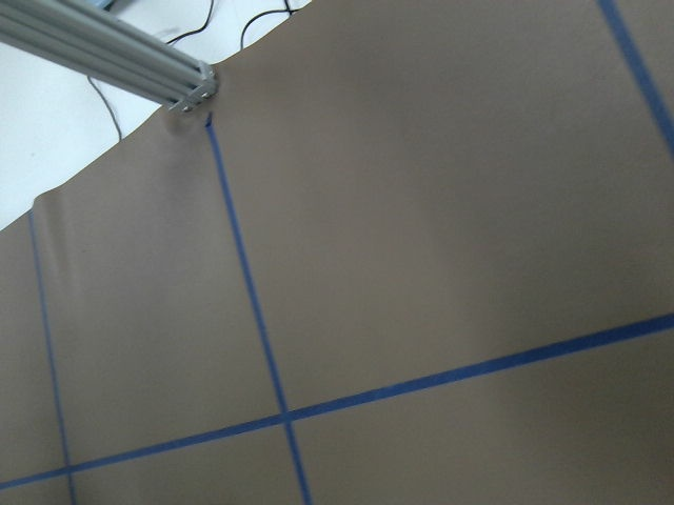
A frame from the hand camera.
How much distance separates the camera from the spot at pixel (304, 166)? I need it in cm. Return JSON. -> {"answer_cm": 49.7}
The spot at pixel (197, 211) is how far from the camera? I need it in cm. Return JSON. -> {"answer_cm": 57.3}
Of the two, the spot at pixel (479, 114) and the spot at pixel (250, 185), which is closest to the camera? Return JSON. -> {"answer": "spot at pixel (479, 114)"}
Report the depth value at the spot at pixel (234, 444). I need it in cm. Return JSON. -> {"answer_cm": 52.1}
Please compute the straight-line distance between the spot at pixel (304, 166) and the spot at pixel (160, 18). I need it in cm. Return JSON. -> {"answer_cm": 49.2}
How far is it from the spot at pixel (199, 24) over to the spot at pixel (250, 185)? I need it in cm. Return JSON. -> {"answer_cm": 36.6}
